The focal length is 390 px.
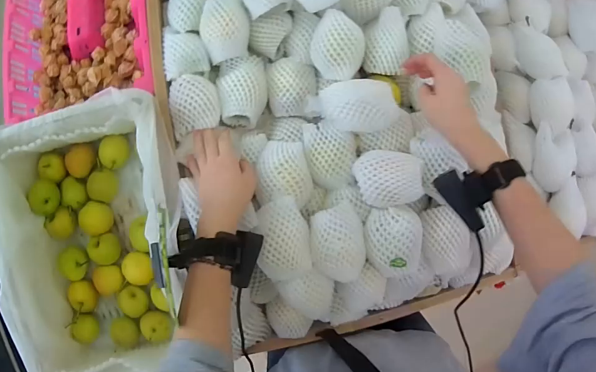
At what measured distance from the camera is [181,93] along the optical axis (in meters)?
0.526

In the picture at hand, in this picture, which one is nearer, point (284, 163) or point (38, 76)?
point (284, 163)

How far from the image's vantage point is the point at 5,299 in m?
0.451

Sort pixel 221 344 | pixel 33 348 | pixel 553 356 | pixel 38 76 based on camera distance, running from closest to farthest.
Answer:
pixel 553 356, pixel 221 344, pixel 33 348, pixel 38 76

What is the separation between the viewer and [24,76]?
22.14 inches

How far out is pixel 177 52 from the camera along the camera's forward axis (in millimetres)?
527

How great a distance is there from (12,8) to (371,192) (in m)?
0.694

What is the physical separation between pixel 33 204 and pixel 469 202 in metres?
0.676

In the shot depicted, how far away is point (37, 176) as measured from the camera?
0.599m

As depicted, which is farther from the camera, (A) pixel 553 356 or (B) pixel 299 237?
(B) pixel 299 237

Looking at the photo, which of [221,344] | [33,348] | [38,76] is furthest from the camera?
[38,76]

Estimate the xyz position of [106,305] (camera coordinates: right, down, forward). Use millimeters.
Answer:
(-388, 237, 679)

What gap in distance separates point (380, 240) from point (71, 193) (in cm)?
54.1

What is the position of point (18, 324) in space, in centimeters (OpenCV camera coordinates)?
(-44.3, 21.4, 45.9)

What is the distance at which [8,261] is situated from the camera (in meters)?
0.465

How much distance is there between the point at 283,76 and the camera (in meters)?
0.561

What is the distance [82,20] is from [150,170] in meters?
0.337

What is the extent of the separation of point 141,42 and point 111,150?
200 mm

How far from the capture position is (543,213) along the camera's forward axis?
33.4cm

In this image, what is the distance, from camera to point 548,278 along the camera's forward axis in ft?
1.071

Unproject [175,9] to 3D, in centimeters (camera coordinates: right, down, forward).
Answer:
(-19.1, -27.3, 52.9)

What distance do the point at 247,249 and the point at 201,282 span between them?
0.090m

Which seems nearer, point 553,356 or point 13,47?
point 553,356
